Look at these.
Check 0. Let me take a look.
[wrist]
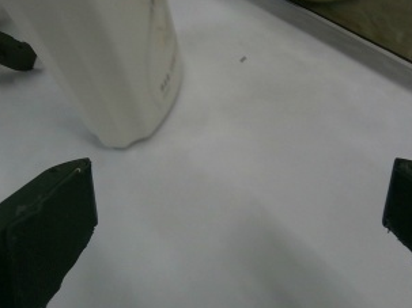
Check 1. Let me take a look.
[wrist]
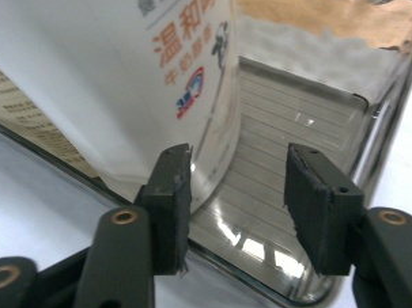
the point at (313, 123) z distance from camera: 0.197 meters
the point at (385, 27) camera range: 0.157 meters
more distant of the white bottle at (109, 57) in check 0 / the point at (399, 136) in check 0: the point at (399, 136) in check 0
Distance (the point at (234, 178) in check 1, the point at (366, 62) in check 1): 0.109 meters
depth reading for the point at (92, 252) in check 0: 0.152 meters
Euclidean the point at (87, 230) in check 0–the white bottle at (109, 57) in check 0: 0.083 meters
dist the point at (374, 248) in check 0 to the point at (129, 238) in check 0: 0.120 meters
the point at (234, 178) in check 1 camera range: 0.184 meters
